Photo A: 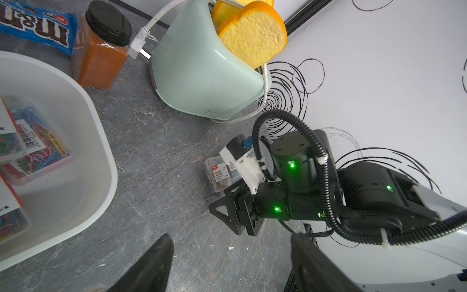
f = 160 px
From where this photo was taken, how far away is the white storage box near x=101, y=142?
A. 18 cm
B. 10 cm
A.
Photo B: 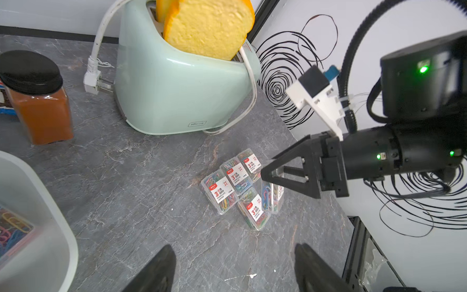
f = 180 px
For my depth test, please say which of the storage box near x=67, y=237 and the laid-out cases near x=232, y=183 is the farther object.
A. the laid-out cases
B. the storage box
A.
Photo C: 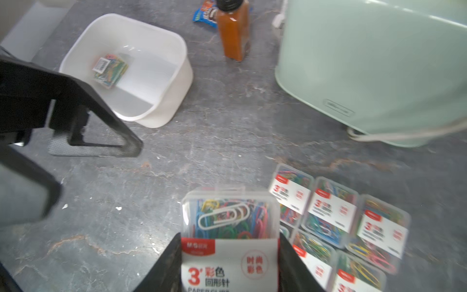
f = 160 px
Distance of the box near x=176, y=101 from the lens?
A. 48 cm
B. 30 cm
B.
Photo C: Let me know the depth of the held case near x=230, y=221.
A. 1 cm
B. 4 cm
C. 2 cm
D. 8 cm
D.
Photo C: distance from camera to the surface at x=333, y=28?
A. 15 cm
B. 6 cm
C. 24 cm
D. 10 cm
A.
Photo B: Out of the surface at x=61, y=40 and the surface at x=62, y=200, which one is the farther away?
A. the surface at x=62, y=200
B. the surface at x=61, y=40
B.
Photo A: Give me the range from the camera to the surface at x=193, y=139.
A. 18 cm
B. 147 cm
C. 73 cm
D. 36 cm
D.
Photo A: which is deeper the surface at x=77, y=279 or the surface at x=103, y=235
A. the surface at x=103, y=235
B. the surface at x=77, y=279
A.
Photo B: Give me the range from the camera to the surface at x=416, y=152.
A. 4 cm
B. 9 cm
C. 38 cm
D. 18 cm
D.
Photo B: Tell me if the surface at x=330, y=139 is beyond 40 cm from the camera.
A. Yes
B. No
B.
